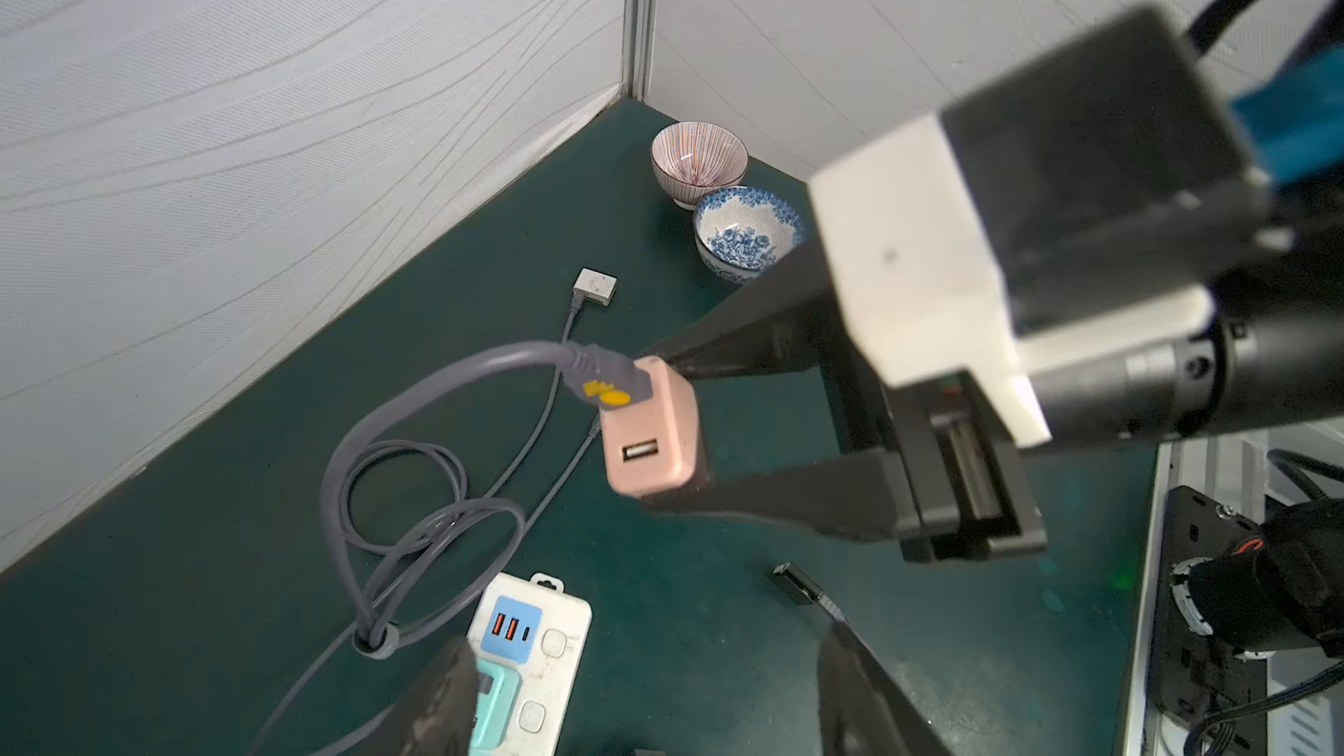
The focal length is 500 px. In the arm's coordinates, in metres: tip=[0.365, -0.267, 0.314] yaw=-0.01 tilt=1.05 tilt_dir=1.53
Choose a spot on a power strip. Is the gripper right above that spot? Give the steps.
Power strip: pixel (527, 631)
Where the gripper would land: (608, 715)
Gap right in the picture ≈ -0.057 m
Gap up in the picture ≈ 0.046 m
Picture right, in the arm's axes = (cos(yaw), sin(yaw)) = (cos(-0.01), sin(-0.01)) = (1.000, -0.010)
Picture up, in the arm's axes = (-sin(yaw), cos(yaw)) = (0.010, 1.000)
Move = gap right × picture right + gap up × picture up = -0.057 × (1.000, -0.010) + 0.046 × (0.010, 1.000) = (-0.057, 0.047) m
New position = tip + move = (0.365, -0.267) + (-0.057, 0.047) = (0.308, -0.220) m
Length of the move = √((-0.057)² + 0.047²) = 0.074 m
Lined up (within 0.02 m)? 0.074 ≥ 0.02, so no
